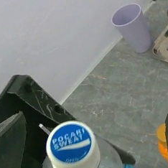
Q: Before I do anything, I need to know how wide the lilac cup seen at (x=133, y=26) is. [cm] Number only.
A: 7.9
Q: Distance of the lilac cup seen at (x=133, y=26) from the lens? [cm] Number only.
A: 74.6
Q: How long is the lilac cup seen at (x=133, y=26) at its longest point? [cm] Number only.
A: 14.0
